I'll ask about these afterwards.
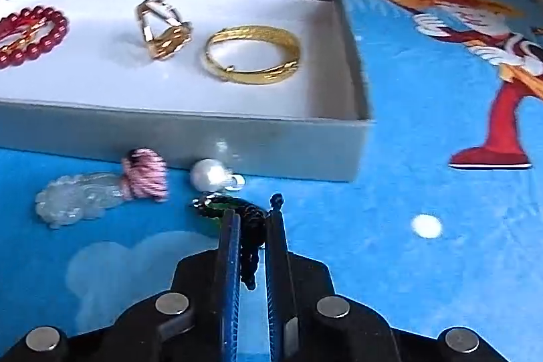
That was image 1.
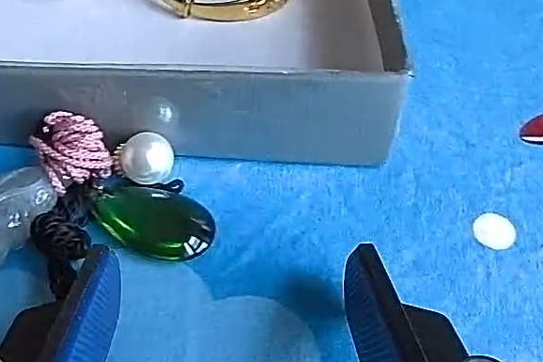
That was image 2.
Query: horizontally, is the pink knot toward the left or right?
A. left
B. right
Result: A. left
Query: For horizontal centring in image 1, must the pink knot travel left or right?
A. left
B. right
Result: B. right
